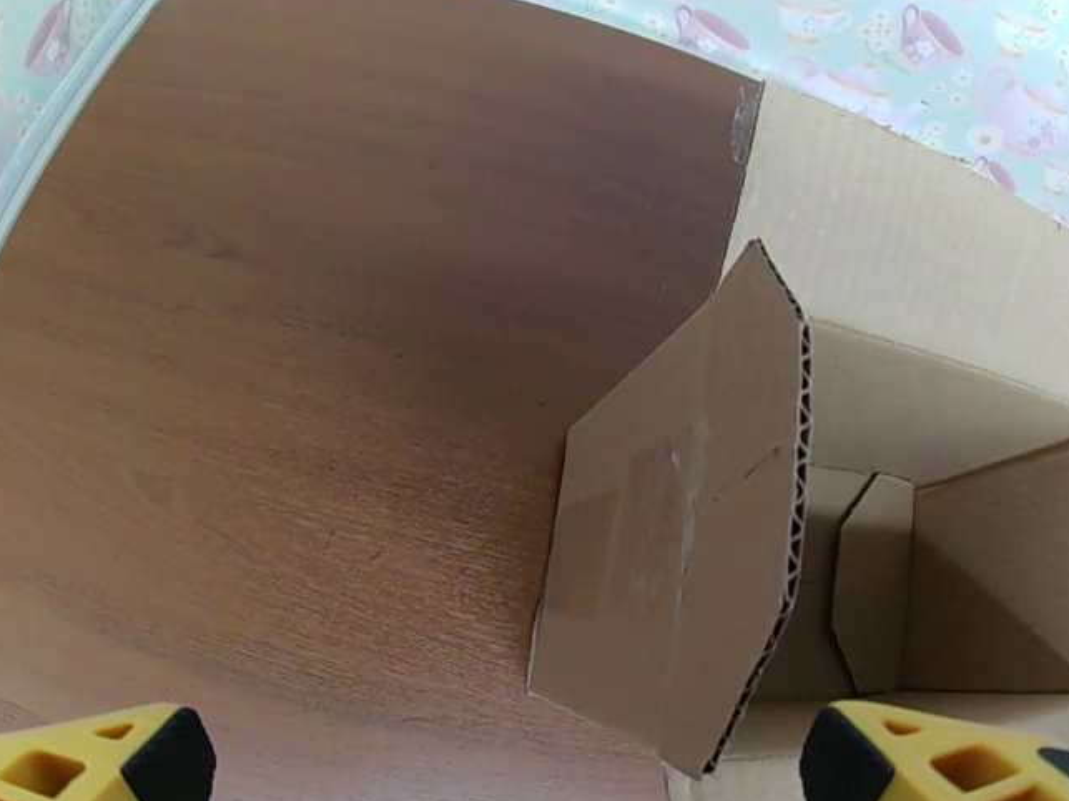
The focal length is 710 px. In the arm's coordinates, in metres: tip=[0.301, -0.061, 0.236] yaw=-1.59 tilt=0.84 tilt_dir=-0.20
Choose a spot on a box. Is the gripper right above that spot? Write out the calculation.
Box: at (870, 482)
Going straight down, the gripper lands at: (416, 672)
Gap right in the image ≈ 0.265 m
Gap up in the image ≈ 0.096 m
Image right, in the arm's axes = (cos(yaw), sin(yaw)) = (cos(-1.59), sin(-1.59)) = (-0.019, -1.000)
Image up, in the arm's axes = (-sin(yaw), cos(yaw)) = (1.000, -0.019)
Move = gap right × image right + gap up × image up = 0.265 × (-0.019, -1.000) + 0.096 × (1.000, -0.019) = (0.091, -0.267) m
Goal = tip + move = (0.301, -0.061) + (0.091, -0.267) = (0.392, -0.328) m
Length of the move = √(0.091² + (-0.267)²) = 0.282 m
Lined up (within 0.02 m)? 0.282 ≥ 0.02, so no
